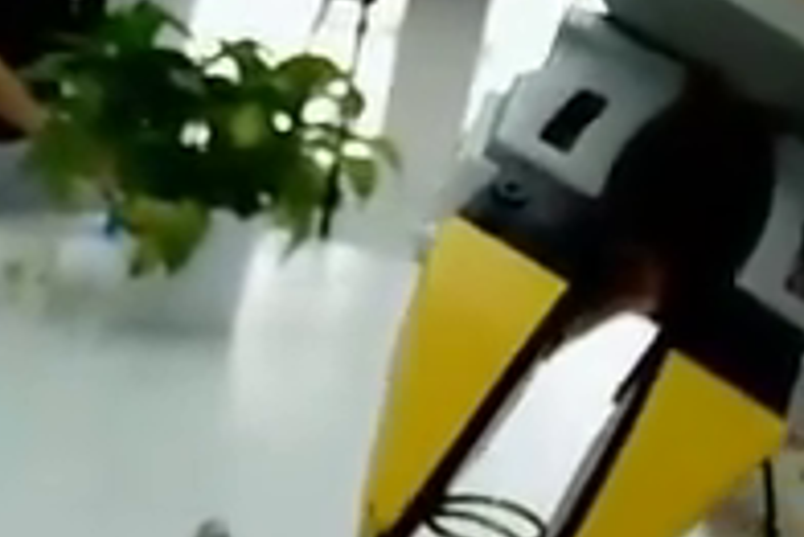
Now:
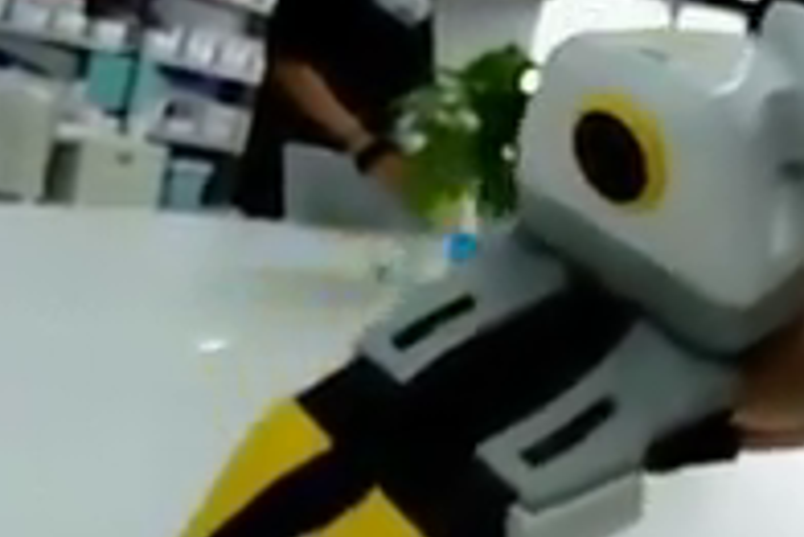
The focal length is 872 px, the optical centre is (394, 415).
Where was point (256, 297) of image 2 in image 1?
out of view
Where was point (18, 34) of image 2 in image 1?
out of view
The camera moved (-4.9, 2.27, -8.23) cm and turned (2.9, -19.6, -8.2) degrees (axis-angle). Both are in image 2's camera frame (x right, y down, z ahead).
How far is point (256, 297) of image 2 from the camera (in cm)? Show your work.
Match in image 1: out of view, so can't triangulate
Depth by eye ~ 89.4 cm
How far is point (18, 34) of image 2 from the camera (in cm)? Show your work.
Match in image 1: out of view, so can't triangulate
Depth by eye ~ 428.8 cm
